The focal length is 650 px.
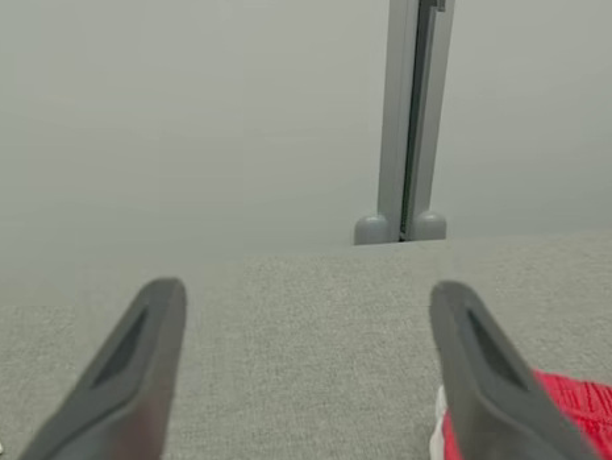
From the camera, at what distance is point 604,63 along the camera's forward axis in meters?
0.69

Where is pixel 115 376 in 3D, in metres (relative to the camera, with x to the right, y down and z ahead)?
(-0.025, 0.019, 0.083)

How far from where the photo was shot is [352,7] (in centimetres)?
64.1

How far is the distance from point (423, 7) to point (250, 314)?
433mm

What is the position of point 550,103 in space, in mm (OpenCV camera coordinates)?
(272, -140, 711)

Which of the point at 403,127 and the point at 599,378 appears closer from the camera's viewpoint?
the point at 599,378

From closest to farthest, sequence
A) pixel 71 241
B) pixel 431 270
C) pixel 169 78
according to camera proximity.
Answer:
pixel 431 270 → pixel 169 78 → pixel 71 241

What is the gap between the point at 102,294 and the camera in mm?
392

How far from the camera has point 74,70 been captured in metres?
0.64

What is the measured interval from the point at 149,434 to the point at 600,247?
0.42m

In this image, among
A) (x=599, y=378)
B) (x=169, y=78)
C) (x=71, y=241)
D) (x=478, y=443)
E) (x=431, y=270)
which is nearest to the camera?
(x=478, y=443)

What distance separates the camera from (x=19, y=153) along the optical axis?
67.5cm

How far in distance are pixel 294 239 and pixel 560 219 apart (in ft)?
1.08

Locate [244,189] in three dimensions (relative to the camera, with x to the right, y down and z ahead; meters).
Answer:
(-0.069, -0.045, 0.719)

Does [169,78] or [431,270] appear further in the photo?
[169,78]

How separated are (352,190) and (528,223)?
22.3cm

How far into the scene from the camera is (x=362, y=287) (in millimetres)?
389

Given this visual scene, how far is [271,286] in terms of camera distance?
39.4 centimetres

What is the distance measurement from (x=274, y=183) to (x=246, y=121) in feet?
0.25

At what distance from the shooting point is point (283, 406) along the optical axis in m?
0.29

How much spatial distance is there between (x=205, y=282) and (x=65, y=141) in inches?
13.84

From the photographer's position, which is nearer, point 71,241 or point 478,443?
point 478,443

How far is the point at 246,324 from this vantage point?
351 mm
